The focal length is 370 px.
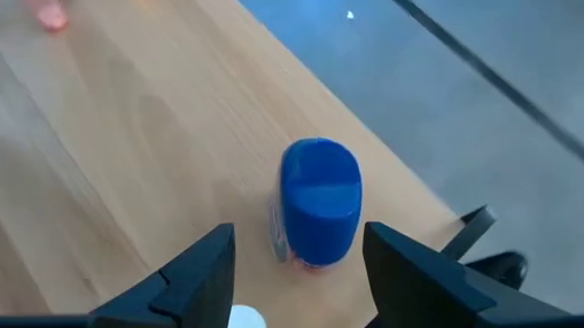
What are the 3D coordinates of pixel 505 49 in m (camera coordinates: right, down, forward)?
(0.988, -0.529, 1.788)

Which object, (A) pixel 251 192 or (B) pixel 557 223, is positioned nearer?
(A) pixel 251 192

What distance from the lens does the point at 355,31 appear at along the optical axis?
66.82 inches

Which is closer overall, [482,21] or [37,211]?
[37,211]

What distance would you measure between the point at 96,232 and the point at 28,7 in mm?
222

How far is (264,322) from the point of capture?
232 mm

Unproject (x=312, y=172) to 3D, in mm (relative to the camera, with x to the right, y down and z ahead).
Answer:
(10, 4, 183)

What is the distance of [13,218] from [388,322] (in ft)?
1.399

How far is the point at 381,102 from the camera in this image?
154.4 cm

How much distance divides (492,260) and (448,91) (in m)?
1.336

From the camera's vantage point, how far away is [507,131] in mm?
1578

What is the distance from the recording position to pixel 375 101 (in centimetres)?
154.3

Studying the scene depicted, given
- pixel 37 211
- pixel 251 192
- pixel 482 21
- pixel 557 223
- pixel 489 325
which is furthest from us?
pixel 482 21

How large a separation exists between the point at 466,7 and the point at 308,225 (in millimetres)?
2057

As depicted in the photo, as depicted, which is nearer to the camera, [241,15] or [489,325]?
[489,325]

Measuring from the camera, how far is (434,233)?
0.275m

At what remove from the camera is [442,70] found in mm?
1669

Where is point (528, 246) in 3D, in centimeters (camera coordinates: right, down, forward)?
(84.9, 29.6, 137.1)

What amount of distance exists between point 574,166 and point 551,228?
32.1 cm

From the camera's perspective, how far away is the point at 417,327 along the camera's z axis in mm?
77

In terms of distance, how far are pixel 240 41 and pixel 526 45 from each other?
76.19 inches

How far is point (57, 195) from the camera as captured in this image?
1.278 ft

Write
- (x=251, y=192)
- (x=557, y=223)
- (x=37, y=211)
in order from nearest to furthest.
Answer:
(x=251, y=192) < (x=37, y=211) < (x=557, y=223)
